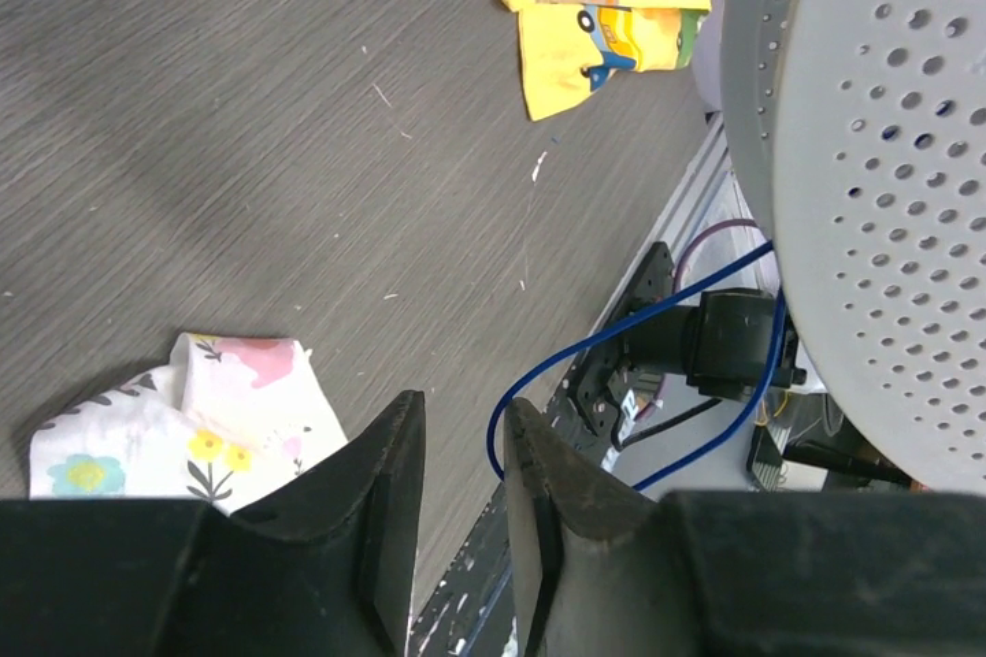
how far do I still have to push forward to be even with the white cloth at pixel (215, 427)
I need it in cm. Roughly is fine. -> 5 cm.
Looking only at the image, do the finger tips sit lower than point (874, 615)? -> No.
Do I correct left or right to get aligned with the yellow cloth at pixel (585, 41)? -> Right.
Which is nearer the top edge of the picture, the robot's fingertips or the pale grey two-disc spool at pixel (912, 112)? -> The pale grey two-disc spool at pixel (912, 112).
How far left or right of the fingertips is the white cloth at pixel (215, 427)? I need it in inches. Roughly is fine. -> 4 in to the left.
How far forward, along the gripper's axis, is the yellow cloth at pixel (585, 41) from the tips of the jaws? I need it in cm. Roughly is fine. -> 38 cm.
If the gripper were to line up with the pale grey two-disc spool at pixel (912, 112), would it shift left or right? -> Right.
